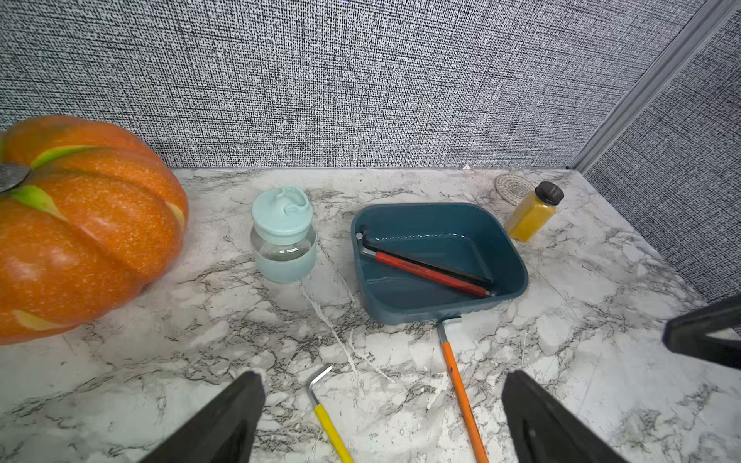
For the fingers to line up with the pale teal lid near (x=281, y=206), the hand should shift 10.7 cm left.
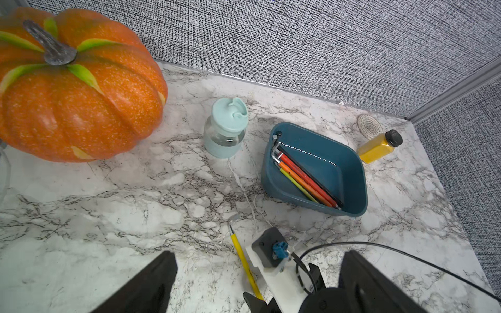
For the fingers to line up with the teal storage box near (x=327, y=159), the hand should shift 19.1 cm right.
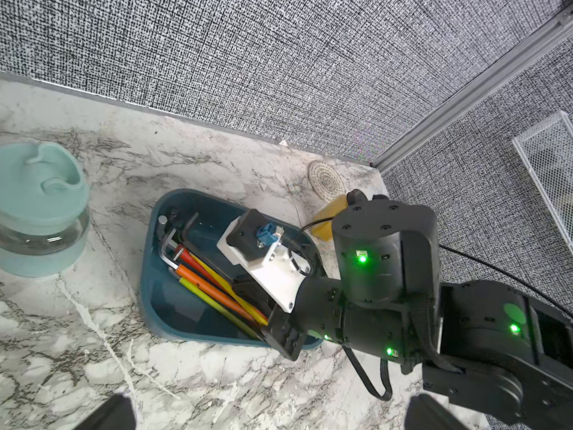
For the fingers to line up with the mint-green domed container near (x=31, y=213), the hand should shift 16.5 cm left.
